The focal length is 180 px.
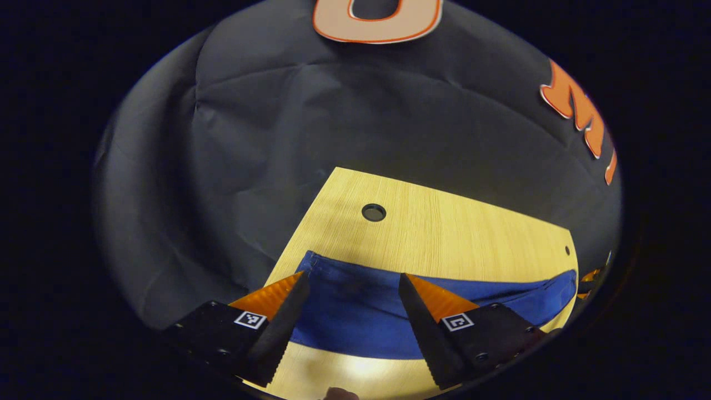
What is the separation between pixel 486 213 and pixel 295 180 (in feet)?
1.844

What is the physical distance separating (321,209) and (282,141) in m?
0.223

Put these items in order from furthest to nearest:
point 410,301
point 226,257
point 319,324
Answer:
1. point 226,257
2. point 319,324
3. point 410,301

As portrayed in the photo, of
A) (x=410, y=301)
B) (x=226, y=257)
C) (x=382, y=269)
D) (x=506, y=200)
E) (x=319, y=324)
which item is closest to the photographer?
(x=410, y=301)

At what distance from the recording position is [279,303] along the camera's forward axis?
0.086 meters

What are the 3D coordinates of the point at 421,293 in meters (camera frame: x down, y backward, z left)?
(0.072, -0.104, -0.047)

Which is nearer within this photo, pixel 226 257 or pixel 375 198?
pixel 375 198

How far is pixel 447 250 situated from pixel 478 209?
7.98 inches

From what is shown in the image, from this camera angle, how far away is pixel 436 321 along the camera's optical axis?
0.067 meters

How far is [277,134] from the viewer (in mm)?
375

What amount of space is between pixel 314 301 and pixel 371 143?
0.366 metres

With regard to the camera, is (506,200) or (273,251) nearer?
(506,200)

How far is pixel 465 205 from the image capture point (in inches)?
16.16

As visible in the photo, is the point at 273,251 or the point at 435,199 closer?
the point at 435,199

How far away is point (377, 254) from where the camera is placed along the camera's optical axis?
0.966 feet

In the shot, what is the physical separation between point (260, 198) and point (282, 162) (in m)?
0.159

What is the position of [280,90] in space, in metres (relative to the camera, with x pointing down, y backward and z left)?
(-0.268, -0.277, 0.156)

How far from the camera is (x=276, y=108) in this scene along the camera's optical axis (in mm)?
314

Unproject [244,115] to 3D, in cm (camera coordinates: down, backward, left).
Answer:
(-23.4, -31.0, 25.8)

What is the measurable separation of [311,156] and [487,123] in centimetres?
42.6

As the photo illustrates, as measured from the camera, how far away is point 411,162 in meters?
0.394

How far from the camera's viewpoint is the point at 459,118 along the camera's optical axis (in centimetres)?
26.5

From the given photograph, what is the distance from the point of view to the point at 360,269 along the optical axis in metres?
0.266
